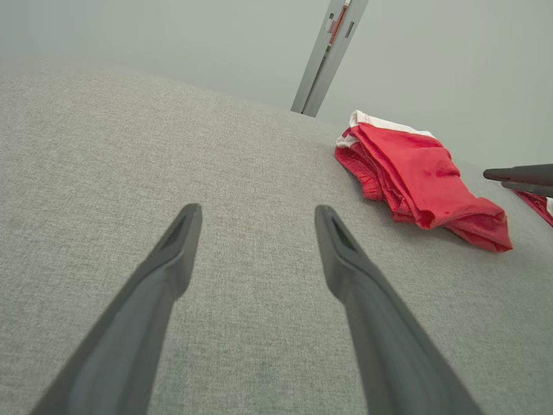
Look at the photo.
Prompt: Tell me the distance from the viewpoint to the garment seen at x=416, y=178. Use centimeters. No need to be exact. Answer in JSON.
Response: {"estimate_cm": 29}

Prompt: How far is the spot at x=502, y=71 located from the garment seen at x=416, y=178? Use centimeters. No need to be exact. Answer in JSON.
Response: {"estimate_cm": 72}

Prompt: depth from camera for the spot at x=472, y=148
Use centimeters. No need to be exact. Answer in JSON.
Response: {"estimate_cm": 90}

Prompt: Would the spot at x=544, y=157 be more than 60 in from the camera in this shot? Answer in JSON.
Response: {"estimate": false}

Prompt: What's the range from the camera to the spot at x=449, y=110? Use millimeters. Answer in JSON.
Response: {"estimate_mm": 813}

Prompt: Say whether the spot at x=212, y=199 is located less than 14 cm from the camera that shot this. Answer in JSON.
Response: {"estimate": false}

